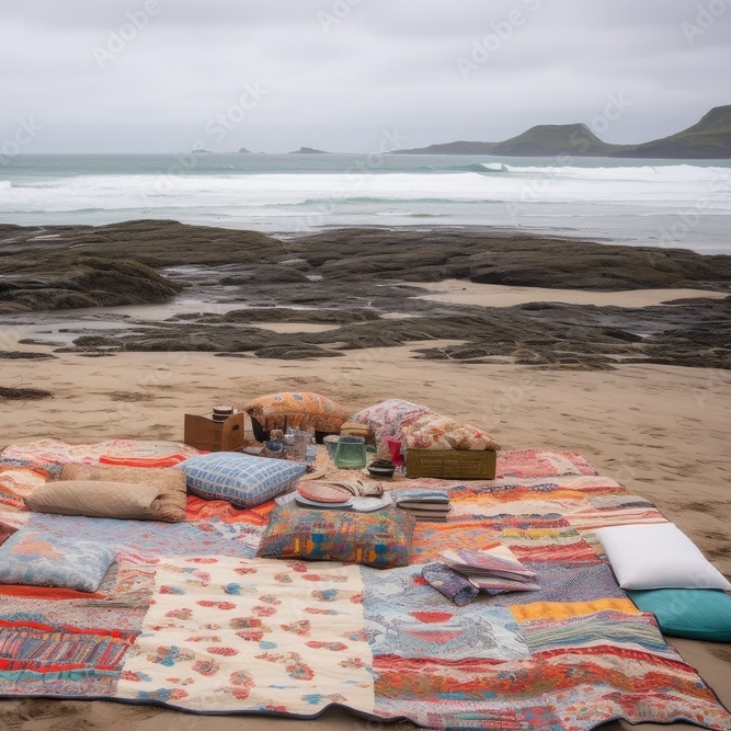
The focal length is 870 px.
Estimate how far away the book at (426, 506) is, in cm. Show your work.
Endpoints: (396, 504), (450, 507)
Real span ≈ 31.6 cm
Apparent span = √((450 - 396)² + (507 - 504)²) = 54 px
Distance from the camera = focal length · real span / apparent span = 870 · 31.6 / 54 = 509.1 cm
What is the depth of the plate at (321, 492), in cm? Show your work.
Endpoints: (296, 488), (351, 498)
Real span ≈ 31.2 cm
Apparent span = √((351 - 296)² + (498 - 488)²) = 56 px
Distance from the camera = focal length · real span / apparent span = 870 · 31.2 / 56 = 484.7 cm
